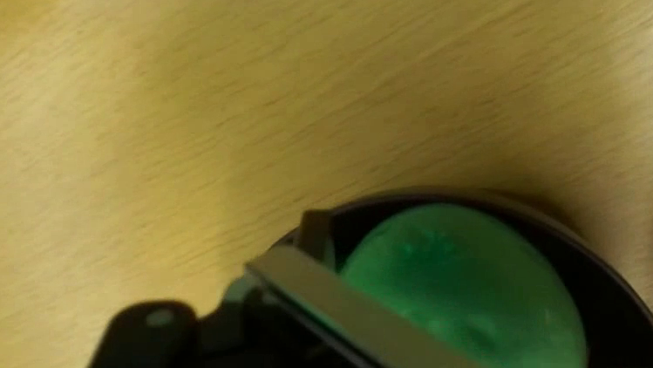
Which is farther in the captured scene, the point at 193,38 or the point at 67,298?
the point at 67,298

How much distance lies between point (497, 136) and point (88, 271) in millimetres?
220

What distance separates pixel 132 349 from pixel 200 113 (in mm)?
208

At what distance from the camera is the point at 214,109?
29.5cm

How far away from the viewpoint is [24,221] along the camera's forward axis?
0.348 metres

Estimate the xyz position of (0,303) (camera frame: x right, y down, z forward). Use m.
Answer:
(-0.175, 0.064, 0.370)

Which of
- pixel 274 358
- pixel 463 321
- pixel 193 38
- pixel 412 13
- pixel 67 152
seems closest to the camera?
pixel 274 358

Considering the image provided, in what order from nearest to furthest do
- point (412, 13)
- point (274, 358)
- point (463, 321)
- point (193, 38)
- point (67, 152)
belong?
point (274, 358)
point (463, 321)
point (412, 13)
point (193, 38)
point (67, 152)

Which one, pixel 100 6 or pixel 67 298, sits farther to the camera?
pixel 67 298

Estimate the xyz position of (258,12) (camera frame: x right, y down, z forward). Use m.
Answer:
(-0.029, -0.074, 0.274)

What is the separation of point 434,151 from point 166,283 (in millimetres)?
155

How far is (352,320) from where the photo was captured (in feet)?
0.327

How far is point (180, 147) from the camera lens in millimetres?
307

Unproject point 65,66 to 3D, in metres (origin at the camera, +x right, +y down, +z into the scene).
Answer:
(-0.122, -0.056, 0.313)

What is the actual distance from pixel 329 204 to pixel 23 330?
0.196 m

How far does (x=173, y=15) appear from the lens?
287 mm

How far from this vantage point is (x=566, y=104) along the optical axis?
0.245m

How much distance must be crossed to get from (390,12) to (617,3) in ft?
0.289

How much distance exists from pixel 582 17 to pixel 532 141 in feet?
0.173

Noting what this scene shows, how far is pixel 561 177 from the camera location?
25.5 centimetres

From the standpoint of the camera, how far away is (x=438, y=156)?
268 mm

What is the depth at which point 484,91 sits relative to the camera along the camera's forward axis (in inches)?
9.99

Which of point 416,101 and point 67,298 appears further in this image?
point 67,298
